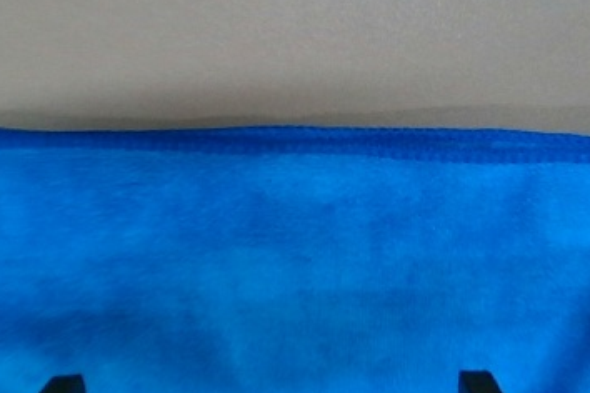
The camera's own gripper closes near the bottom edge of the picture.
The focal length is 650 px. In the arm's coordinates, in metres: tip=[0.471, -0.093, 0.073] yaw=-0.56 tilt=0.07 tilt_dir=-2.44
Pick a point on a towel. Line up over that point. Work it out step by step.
Towel: pixel (269, 298)
Spot straight below the gripper: (288, 276)
Gap right in the picture ≈ -0.007 m
Gap up in the picture ≈ -0.009 m
Picture right, in the arm's axes = (cos(yaw), sin(yaw)) = (cos(-0.56), sin(-0.56)) = (0.847, -0.531)
Picture up, in the arm's axes = (-sin(yaw), cos(yaw)) = (0.531, 0.847)
Move = gap right × picture right + gap up × picture up = -0.007 × (0.847, -0.531) + (-0.009) × (0.531, 0.847) = (-0.011, -0.004) m
New position = tip + move = (0.471, -0.093) + (-0.011, -0.004) = (0.460, -0.097) m
Distance to move = √((-0.011)² + (-0.004)²) = 0.012 m
Already lined up (within 0.02 m)? 0.012 < 0.02, so yes
